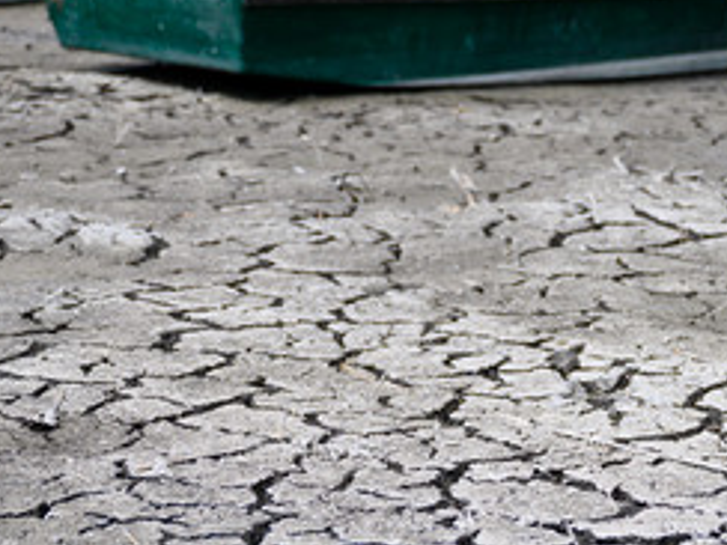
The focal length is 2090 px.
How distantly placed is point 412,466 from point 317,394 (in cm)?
46

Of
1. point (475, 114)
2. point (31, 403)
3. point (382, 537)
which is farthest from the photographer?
point (475, 114)

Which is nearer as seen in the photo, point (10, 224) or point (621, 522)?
point (621, 522)

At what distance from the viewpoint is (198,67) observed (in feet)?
25.9

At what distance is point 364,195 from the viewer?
6127 millimetres

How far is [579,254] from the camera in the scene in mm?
5404

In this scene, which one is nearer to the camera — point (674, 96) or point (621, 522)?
point (621, 522)

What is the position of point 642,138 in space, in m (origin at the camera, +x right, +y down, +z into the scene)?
(0.93, -0.45, 6.94)

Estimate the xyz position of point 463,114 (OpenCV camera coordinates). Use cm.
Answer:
(35, -56, 740)

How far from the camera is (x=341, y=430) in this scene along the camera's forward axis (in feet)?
13.2

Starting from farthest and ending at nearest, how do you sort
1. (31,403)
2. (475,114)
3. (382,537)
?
(475,114) → (31,403) → (382,537)

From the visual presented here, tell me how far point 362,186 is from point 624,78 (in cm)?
214

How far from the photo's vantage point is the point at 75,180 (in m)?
6.27

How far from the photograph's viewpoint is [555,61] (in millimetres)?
7852

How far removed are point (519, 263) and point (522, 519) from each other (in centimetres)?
180

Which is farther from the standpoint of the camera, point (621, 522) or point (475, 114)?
point (475, 114)

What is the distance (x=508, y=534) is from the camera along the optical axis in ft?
11.5

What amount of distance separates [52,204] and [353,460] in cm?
231

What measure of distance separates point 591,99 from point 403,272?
2.65 meters

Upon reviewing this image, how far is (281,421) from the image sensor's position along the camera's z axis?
408 cm

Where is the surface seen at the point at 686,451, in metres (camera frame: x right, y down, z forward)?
(0.61, 0.34, 3.92)

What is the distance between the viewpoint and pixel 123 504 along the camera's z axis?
3.65 metres

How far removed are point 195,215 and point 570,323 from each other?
141cm
